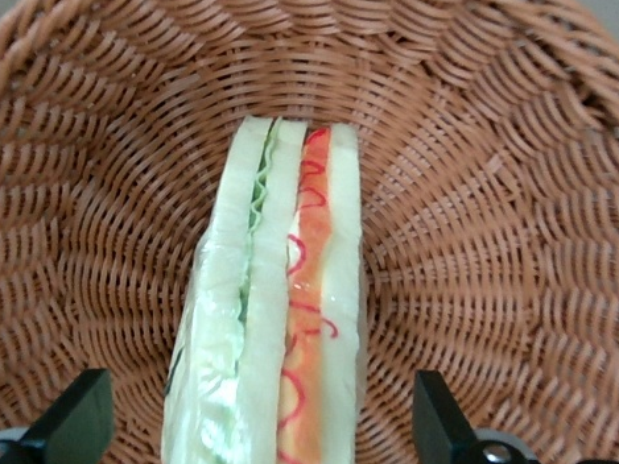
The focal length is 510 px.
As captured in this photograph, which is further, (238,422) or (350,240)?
(350,240)

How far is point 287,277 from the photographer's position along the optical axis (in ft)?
0.524

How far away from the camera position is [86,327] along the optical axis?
23.9 centimetres

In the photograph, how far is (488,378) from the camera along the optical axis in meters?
0.239

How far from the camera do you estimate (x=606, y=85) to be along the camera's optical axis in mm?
168

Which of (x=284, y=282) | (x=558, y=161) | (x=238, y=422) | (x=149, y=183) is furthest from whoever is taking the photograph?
(x=149, y=183)

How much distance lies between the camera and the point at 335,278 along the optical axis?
163 millimetres

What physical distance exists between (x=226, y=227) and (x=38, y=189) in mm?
101

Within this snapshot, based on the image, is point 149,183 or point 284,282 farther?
point 149,183

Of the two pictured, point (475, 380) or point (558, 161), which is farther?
point (475, 380)

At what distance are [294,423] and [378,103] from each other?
0.133 m

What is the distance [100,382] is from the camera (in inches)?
5.61

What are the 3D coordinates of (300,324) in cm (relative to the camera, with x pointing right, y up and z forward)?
(-0.3, -2.7, 15.3)

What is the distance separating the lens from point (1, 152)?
0.632 feet

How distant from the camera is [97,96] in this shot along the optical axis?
20.4 cm

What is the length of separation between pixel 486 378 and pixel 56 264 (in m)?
0.205

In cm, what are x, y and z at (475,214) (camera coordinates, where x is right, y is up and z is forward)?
(7.2, 0.8, 22.2)

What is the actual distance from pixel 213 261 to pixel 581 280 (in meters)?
0.152

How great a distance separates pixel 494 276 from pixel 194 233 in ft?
0.440

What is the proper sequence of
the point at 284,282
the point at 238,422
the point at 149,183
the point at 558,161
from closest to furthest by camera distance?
1. the point at 238,422
2. the point at 284,282
3. the point at 558,161
4. the point at 149,183

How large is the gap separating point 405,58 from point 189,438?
16.2 centimetres

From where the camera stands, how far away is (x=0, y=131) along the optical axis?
18.6 centimetres

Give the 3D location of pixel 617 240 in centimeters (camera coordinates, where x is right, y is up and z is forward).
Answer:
(11.6, -0.3, 19.4)
